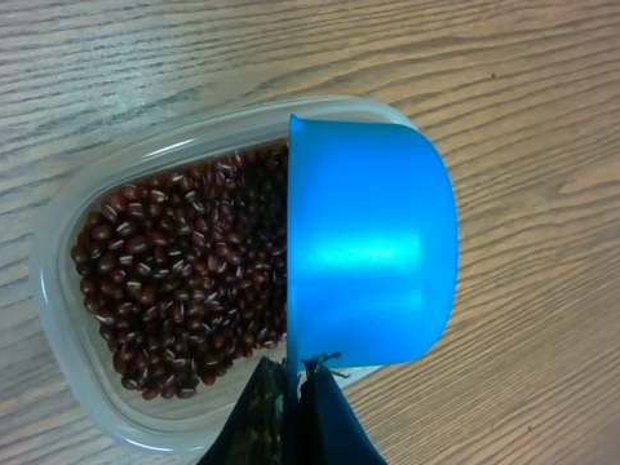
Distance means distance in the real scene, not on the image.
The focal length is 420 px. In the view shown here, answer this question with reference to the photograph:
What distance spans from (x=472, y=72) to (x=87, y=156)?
234 millimetres

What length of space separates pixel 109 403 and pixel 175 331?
0.04m

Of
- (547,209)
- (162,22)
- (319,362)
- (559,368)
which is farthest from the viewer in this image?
(559,368)

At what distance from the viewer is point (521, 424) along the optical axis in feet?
1.12

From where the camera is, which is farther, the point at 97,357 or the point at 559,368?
the point at 559,368

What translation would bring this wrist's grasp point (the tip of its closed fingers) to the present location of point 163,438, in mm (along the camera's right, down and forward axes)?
(-52, 41, 57)

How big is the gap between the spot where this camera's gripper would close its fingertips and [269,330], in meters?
0.11

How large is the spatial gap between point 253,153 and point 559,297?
0.29 meters

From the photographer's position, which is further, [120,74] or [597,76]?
[597,76]

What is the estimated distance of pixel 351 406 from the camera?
0.27m

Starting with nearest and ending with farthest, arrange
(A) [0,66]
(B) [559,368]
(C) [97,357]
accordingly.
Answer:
1. (C) [97,357]
2. (A) [0,66]
3. (B) [559,368]

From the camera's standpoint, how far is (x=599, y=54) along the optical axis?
1.038ft

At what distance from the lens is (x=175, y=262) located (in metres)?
0.17

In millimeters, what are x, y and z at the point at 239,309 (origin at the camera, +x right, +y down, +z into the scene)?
(-32, 35, 191)

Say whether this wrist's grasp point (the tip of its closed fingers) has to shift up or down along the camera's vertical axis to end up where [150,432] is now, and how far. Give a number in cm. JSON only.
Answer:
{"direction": "down", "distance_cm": 3.8}

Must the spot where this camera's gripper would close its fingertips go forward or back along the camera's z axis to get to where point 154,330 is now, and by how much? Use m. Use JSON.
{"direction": "forward", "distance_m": 0.070}

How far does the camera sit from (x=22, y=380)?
19.4 cm

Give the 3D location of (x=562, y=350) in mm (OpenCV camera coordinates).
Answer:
(209, 98, 348)

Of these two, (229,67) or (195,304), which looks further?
(229,67)

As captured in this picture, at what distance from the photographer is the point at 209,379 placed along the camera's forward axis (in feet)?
0.59

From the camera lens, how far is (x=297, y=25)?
0.22 meters

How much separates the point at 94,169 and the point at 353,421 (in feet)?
0.58

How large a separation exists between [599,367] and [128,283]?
0.40 meters

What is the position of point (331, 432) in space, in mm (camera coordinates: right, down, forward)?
(3, 30, 62)

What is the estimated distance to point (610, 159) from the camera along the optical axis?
1.108 ft

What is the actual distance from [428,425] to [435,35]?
26.3 centimetres

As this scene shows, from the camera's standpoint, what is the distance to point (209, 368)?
0.18 m
